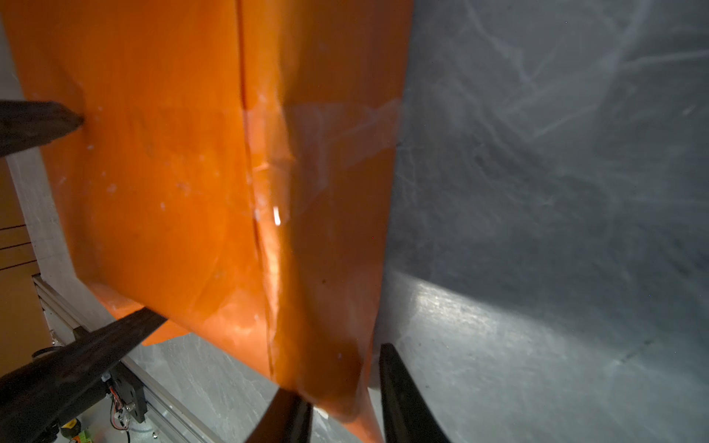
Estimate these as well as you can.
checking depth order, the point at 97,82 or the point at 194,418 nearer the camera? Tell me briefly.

The point at 97,82, I think.

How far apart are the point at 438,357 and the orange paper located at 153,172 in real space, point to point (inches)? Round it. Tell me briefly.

Looks like 6 inches.

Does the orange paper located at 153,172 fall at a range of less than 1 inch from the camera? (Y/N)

N

